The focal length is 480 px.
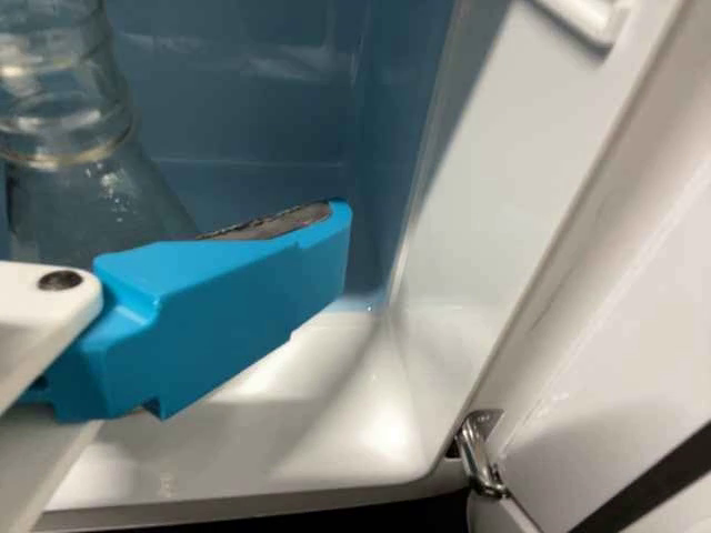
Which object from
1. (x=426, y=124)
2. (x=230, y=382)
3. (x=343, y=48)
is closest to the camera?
(x=426, y=124)

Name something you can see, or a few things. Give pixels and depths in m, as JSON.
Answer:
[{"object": "flask", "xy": [56, 100], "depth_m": 0.113}]

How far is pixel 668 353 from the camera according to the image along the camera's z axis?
0.09 m

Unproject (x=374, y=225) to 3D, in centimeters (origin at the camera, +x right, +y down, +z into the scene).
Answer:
(1.2, -2.2, 25.1)

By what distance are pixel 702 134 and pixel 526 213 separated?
3.6 cm

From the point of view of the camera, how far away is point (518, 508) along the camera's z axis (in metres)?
0.15

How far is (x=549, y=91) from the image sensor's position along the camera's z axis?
10.0 centimetres

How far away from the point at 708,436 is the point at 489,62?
9.6 cm

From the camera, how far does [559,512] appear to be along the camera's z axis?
13.2cm

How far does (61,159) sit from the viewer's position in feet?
0.40

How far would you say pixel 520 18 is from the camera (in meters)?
0.11

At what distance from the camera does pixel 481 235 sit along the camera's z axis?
133 millimetres

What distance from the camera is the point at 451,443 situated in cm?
16.7

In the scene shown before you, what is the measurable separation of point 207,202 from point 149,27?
94 mm

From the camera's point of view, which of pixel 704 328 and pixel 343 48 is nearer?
pixel 704 328

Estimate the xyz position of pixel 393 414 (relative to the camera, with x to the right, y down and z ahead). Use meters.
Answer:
(0.017, 0.060, 0.198)

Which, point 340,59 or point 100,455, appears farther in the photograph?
point 340,59
